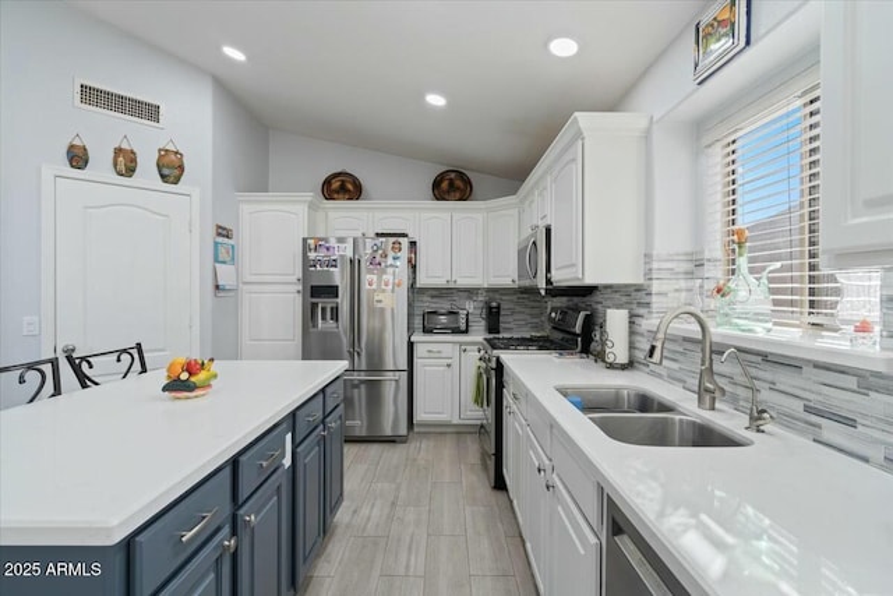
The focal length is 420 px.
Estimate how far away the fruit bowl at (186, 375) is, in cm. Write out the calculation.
Endpoints: (165, 377), (217, 377)
Actual size ~ 19.2 cm
Size in pixels = 217 - 165 = 52 px
Distance = focal length * actual size / size in pixels = 420 * 19.2 / 52 = 155.1 cm
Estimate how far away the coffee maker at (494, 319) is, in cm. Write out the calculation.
Endpoints: (493, 301), (493, 334)
Actual size ~ 34.2 cm
Size in pixels = 334 - 301 = 33 px
Distance = focal length * actual size / size in pixels = 420 * 34.2 / 33 = 435.3 cm
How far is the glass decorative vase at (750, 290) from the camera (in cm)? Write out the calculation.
Endpoints: (745, 228), (729, 329)
Actual size ~ 37.2 cm
Size in pixels = sqrt((745 - 729)**2 + (329 - 228)**2) = 102 px
Distance = focal length * actual size / size in pixels = 420 * 37.2 / 102 = 153.2 cm
